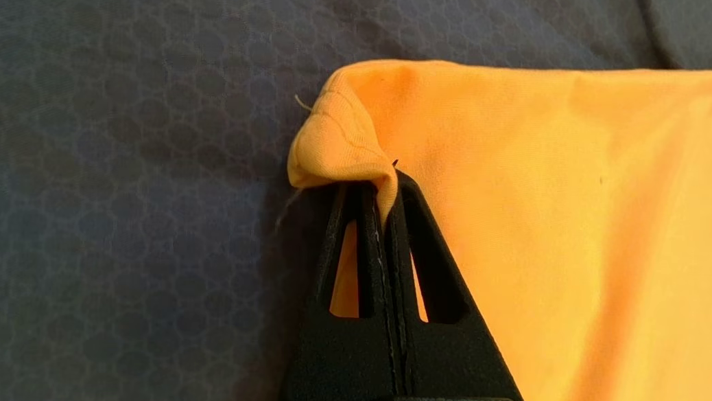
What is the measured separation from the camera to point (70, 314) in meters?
0.093

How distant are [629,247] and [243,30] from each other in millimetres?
163

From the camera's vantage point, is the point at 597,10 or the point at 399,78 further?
the point at 597,10

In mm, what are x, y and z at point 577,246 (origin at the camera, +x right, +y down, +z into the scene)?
(81, 17, 166)

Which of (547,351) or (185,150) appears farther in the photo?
(547,351)

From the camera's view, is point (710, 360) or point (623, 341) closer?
point (623, 341)

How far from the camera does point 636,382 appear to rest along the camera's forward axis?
7.17 inches

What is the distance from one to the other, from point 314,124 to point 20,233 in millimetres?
69

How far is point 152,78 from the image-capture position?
100 millimetres

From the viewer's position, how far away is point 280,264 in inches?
4.50

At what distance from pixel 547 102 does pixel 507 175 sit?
0.105ft

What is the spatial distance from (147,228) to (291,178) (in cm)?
3.6

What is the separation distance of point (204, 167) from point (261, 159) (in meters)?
0.014

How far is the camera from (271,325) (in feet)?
0.376

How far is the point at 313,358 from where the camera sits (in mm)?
76

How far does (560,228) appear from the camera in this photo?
0.524 ft

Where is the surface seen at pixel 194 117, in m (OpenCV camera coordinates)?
(-0.038, -0.020, 0.104)

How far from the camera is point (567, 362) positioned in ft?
0.546

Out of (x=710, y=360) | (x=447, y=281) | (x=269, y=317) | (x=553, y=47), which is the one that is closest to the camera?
(x=447, y=281)

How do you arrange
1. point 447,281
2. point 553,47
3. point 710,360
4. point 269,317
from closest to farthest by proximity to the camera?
1. point 447,281
2. point 269,317
3. point 553,47
4. point 710,360

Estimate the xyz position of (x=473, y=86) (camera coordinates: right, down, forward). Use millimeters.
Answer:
(36, -35, 137)

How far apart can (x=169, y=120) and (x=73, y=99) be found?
0.065 ft

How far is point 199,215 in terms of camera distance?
0.343 feet
